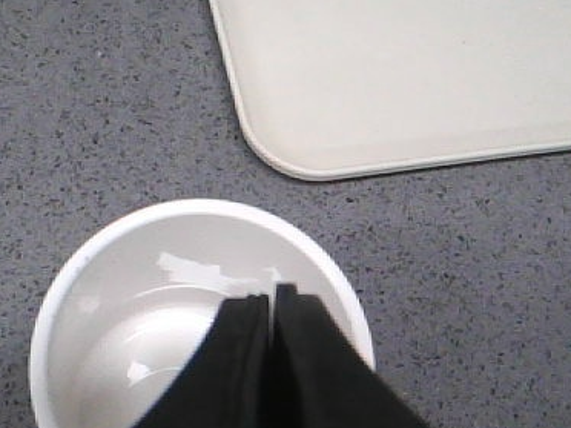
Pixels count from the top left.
Input: the depth at the point at 493,230?
Output: 13.6 in
Input: Which of the point at 140,402 and the point at 60,408 is at the front, depth-wise?
Output: The point at 60,408
Input: The point at 215,217 — depth?
Output: 9.0 in
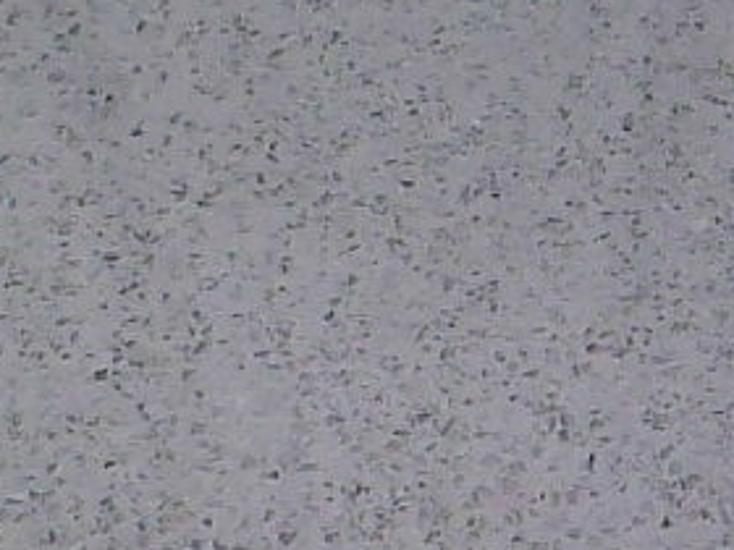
Input: the depth at the point at 389,82?
Output: 12.3 in
Input: The point at 549,19 — depth?
Output: 12.6 in
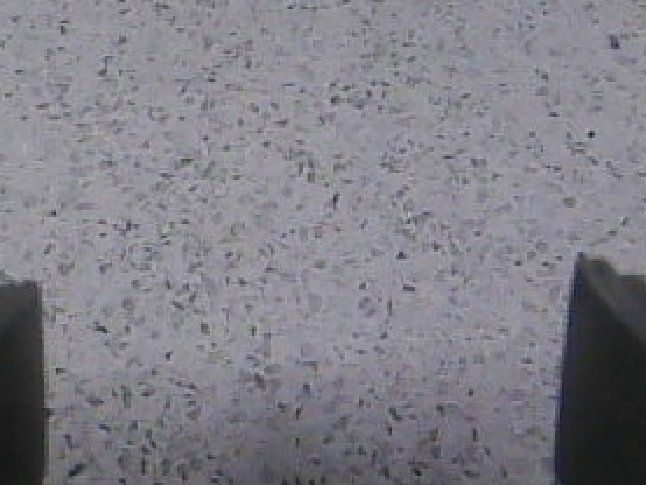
Input: the depth at the point at 626,229?
Output: 10.3 in
Input: The point at 206,106 — depth?
Output: 10.6 in
